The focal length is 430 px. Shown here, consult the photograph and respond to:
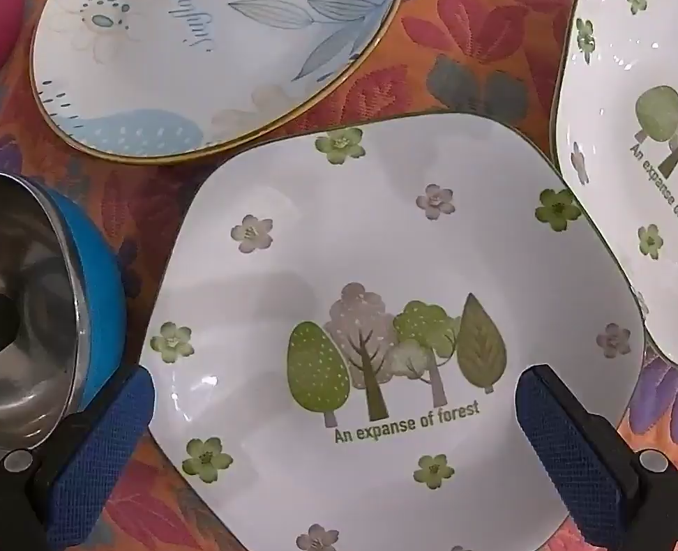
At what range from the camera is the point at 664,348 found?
0.140m

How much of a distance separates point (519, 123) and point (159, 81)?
163mm

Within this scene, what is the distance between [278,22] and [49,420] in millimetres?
204

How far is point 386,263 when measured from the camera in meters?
0.176

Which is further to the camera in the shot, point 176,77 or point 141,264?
point 141,264

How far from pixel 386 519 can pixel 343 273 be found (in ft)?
0.369

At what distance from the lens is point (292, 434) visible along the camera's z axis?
17.9 centimetres

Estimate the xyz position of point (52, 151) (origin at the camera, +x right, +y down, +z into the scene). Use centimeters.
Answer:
(-15.9, -6.6, 19.3)

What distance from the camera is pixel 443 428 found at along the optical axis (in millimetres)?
175

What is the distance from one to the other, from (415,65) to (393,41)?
0.016 metres

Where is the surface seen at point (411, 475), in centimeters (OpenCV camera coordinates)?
(3.2, 8.9, 17.6)

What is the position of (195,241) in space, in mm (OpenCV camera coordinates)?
(-56, -13, 162)

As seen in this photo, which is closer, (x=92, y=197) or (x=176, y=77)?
(x=176, y=77)

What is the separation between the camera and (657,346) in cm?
13.8

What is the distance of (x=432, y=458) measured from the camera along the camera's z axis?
0.175 m

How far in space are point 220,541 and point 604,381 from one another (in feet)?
0.636

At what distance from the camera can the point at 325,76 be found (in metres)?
0.161

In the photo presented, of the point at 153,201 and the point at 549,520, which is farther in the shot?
the point at 153,201

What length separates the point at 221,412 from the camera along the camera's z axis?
0.173 m

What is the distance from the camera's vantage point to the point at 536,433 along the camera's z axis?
0.096 metres

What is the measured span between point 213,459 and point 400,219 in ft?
0.426
